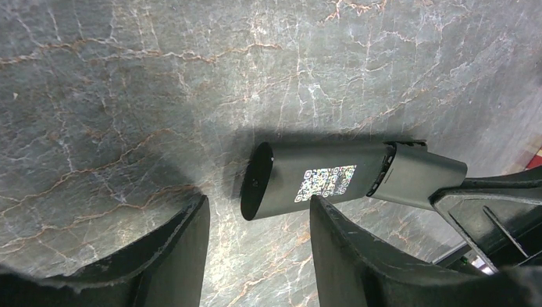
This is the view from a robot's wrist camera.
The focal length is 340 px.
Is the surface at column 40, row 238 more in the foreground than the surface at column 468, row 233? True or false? true
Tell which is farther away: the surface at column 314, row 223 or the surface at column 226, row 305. the surface at column 226, row 305
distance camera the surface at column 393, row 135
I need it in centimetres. 22.6 centimetres
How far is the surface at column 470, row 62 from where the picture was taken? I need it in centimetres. 24.5 centimetres
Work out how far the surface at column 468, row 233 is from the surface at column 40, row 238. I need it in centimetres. 25.8 centimetres
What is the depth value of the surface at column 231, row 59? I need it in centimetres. 12.6 centimetres
